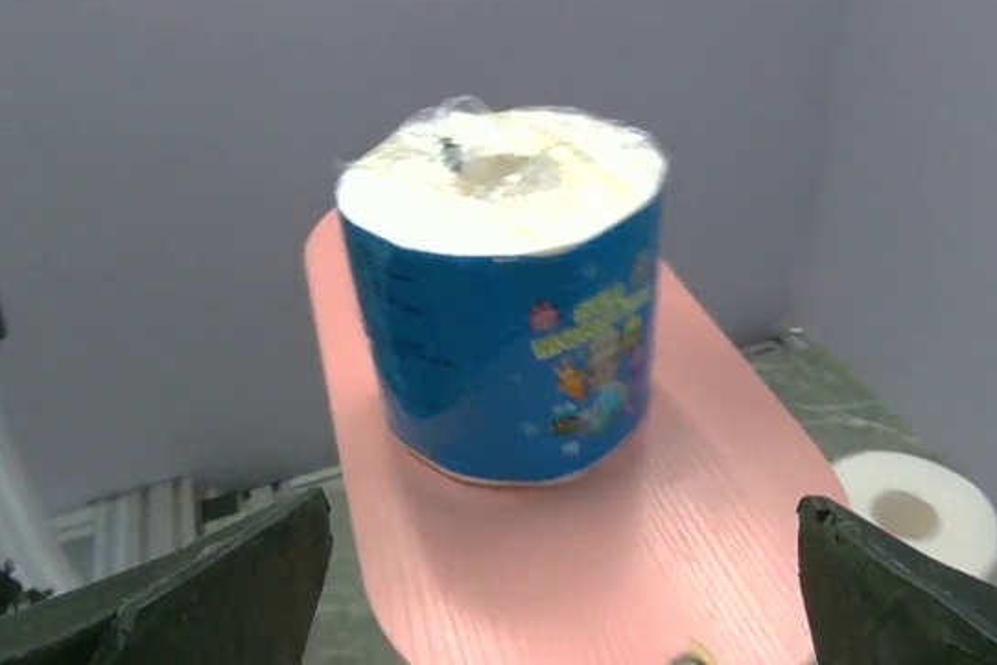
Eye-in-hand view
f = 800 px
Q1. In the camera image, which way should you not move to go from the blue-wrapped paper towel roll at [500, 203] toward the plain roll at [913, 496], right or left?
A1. Left.

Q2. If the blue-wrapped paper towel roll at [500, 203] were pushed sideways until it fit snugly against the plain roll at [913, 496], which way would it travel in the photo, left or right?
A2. Right.

